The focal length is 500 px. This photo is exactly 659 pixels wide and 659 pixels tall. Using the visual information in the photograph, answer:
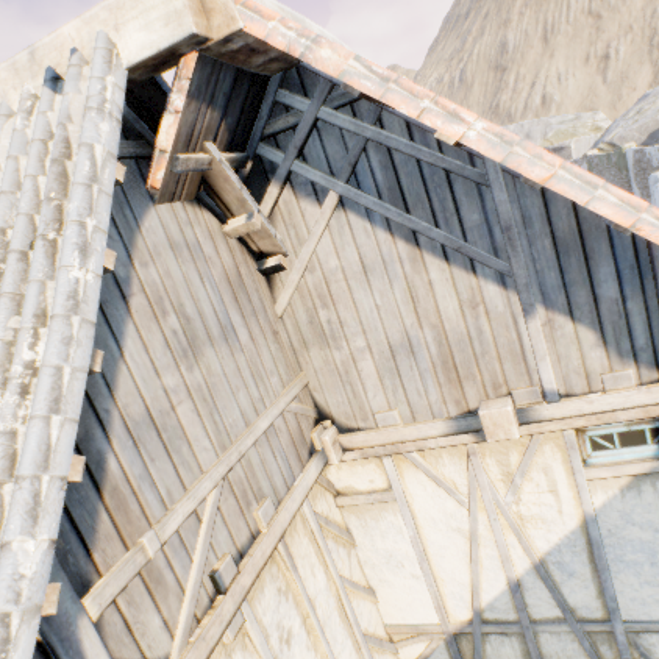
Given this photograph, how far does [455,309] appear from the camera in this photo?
11.1ft

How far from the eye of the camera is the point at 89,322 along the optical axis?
6.69ft

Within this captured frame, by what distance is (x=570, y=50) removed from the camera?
59365mm

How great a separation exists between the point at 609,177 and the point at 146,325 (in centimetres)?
3222

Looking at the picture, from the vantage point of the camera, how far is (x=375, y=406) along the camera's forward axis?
3.86 meters

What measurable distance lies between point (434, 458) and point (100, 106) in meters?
3.19

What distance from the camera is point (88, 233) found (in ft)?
6.98

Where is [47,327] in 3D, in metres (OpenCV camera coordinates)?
(-1.11, -0.01, 2.09)

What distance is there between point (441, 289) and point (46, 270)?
2.27 metres

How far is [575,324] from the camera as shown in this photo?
10.2ft

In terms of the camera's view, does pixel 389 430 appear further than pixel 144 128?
Yes

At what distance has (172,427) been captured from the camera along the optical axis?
8.76 feet

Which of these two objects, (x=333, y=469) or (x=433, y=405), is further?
(x=333, y=469)

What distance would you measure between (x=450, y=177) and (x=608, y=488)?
2516 millimetres

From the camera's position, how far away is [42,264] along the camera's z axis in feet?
7.12

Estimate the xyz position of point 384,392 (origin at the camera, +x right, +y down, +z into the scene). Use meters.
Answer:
(0.44, 0.48, 3.79)

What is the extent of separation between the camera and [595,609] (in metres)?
3.88

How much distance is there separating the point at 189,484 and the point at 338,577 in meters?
2.01

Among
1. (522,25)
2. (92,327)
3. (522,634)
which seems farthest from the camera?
(522,25)

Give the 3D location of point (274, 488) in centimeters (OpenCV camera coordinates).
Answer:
(-35, 104, 333)

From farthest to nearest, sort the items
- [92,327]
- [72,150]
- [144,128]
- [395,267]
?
1. [395,267]
2. [144,128]
3. [72,150]
4. [92,327]

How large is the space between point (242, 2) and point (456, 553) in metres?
4.15

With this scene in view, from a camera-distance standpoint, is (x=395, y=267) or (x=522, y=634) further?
(x=522, y=634)
